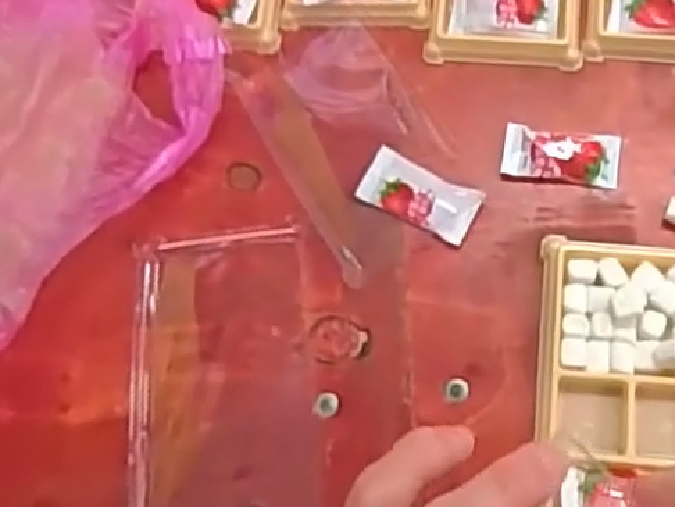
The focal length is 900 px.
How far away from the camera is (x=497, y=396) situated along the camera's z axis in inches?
15.76

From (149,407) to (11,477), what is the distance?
0.062m

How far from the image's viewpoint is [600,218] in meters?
0.417

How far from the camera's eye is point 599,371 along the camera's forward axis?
0.388 m

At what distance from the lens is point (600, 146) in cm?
42.1

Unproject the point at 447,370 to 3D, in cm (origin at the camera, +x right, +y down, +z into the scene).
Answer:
(5.0, 5.2, 40.7)

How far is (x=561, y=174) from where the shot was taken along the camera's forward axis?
422 mm

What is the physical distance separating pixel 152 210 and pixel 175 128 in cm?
4.1

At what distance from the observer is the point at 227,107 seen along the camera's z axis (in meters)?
0.459

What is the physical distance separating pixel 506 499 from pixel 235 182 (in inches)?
9.73

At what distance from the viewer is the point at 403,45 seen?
0.467 meters

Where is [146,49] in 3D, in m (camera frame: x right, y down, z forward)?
(-0.098, -0.107, 0.477)

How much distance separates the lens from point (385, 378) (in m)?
0.413

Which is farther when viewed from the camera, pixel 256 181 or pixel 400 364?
pixel 256 181

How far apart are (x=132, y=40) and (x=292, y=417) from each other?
21.0cm

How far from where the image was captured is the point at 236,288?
1.429ft

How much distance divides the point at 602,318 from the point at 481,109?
4.95 inches

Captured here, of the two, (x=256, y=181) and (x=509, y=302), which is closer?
(x=509, y=302)

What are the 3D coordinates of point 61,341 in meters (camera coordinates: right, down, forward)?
(-0.124, 0.039, 0.443)

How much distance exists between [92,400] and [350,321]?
4.71 inches
